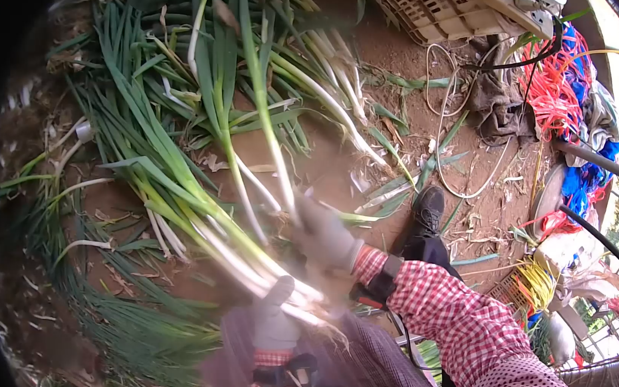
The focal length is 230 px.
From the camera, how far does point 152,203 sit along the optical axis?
0.337 metres

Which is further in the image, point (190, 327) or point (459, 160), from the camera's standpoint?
point (190, 327)

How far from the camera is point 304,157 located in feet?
1.786

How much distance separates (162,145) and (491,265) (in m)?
1.275

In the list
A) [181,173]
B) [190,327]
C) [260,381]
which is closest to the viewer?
[260,381]

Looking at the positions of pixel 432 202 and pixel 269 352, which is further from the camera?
pixel 432 202

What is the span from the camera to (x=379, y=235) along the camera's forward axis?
2.094 feet

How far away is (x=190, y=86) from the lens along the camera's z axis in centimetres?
41.4

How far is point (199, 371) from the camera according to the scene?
2.611 ft

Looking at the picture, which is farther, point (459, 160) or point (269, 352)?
point (459, 160)

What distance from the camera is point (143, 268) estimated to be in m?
0.611

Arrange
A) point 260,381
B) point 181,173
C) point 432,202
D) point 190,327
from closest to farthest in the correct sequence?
point 260,381 → point 181,173 → point 432,202 → point 190,327

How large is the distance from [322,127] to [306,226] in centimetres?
26.2

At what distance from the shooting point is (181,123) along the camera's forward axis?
17.48 inches

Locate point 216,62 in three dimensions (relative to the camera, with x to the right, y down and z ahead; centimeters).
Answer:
(-18.9, -26.2, 38.4)

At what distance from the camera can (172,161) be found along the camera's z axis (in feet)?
1.047

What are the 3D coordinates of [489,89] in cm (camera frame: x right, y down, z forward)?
(48.9, -31.5, 46.3)

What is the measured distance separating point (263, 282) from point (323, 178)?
12.48 inches

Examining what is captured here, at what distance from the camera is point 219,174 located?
1.736 feet

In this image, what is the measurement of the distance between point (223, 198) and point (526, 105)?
0.944 meters

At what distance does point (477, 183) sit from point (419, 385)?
2.091ft

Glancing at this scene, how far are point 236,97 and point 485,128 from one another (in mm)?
688

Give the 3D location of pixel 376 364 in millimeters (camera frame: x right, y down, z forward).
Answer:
(116, 309, 326)
